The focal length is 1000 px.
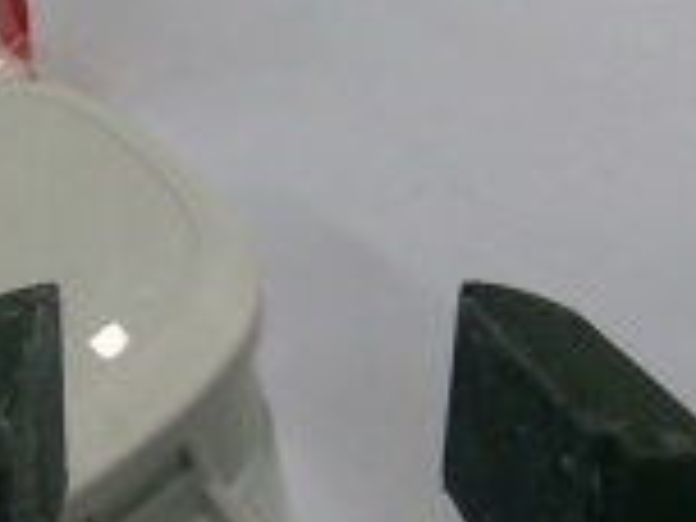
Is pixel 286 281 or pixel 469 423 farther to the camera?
pixel 286 281

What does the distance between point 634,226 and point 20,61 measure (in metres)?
0.195

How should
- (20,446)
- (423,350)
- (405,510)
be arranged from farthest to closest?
(423,350) → (405,510) → (20,446)

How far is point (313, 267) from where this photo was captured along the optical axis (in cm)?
29.2

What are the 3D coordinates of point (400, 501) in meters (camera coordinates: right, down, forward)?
(0.012, 0.057, 0.240)

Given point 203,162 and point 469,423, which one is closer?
point 469,423

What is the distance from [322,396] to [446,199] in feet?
0.257

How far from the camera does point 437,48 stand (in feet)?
1.164

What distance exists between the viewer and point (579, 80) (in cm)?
33.7

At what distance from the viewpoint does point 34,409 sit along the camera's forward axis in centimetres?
8.5

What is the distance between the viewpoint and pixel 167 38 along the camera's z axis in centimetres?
37.4

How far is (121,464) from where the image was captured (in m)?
0.128

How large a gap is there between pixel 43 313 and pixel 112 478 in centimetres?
3.7

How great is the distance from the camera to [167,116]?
34.4 cm

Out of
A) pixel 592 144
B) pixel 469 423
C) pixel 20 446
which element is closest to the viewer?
pixel 20 446

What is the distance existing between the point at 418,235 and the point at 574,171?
0.167ft

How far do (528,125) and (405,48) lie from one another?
0.188 feet

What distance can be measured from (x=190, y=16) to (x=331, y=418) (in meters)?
0.192

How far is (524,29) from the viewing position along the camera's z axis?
0.358m

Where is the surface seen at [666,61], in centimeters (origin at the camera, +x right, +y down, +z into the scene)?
(9.8, -6.2, 33.9)

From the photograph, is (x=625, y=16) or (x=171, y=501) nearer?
(x=171, y=501)

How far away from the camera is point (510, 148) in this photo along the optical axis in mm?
318

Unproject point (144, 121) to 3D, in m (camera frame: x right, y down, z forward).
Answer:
(-0.072, -0.049, 0.344)
